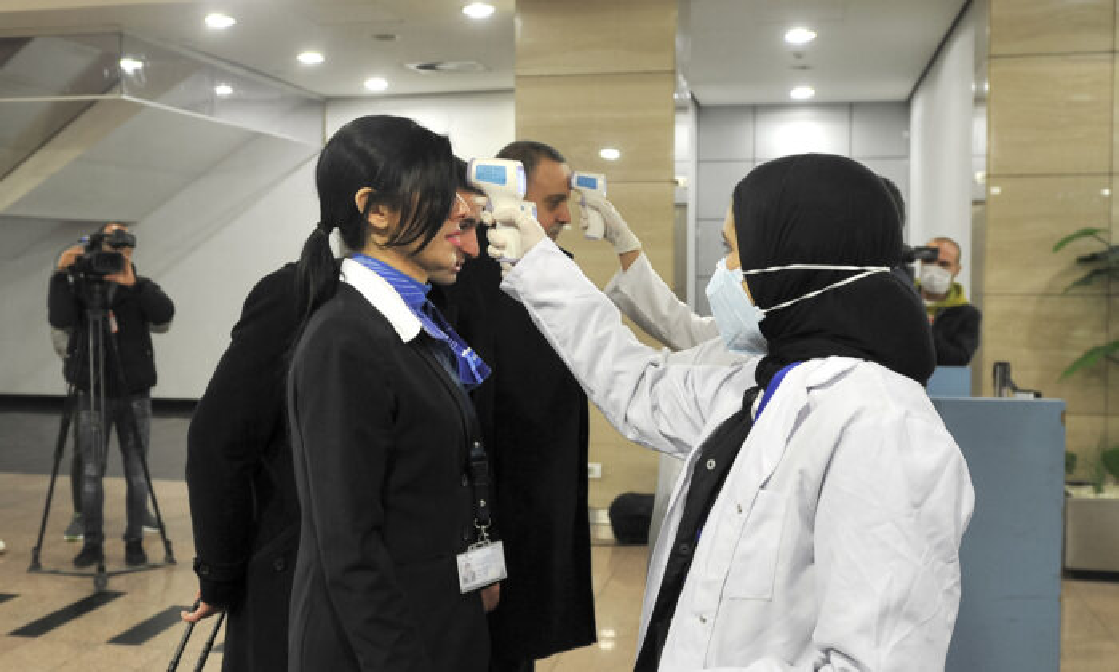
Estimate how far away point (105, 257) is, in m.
4.895
